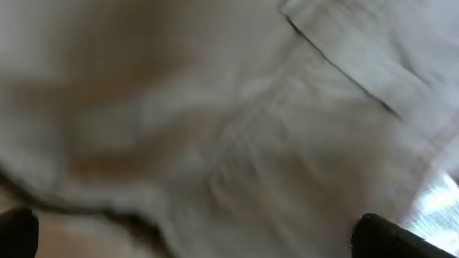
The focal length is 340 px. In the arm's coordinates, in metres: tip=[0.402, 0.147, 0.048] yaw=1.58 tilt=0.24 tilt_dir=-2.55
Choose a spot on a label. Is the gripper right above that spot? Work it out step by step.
Label: pixel (449, 215)
Spot straight below the gripper: (213, 147)
Offset right in the picture ≈ 0.102 m
Offset up in the picture ≈ -0.022 m
Picture right, in the arm's axes = (cos(yaw), sin(yaw)) = (cos(1.58), sin(1.58)) = (-0.009, 1.000)
Picture up, in the arm's axes = (-sin(yaw), cos(yaw)) = (-1.000, -0.009)
Move = offset right × picture right + offset up × picture up = 0.102 × (-0.009, 1.000) + (-0.022) × (-1.000, -0.009) = (0.021, 0.102) m
New position = tip + move = (0.402, 0.147) + (0.021, 0.102) = (0.423, 0.249) m
Length of the move = √(0.021² + 0.102²) = 0.104 m
Lined up (within 0.02 m)? 0.104 ≥ 0.02, so no
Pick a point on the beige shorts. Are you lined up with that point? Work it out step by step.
Beige shorts: pixel (207, 98)
Spot straight below the gripper: (213, 147)
Offset right in the picture ≈ -0.004 m
Offset up in the picture ≈ 0.023 m
Picture right, in the arm's axes = (cos(yaw), sin(yaw)) = (cos(1.58), sin(1.58)) = (-0.009, 1.000)
Picture up, in the arm's axes = (-sin(yaw), cos(yaw)) = (-1.000, -0.009)
Move = offset right × picture right + offset up × picture up = -0.004 × (-0.009, 1.000) + 0.023 × (-1.000, -0.009) = (-0.023, -0.004) m
New position = tip + move = (0.402, 0.147) + (-0.023, -0.004) = (0.379, 0.143) m
Length of the move = √((-0.023)² + (-0.004)²) = 0.023 m
Lined up (within 0.02 m)? 0.023 ≥ 0.02, so no
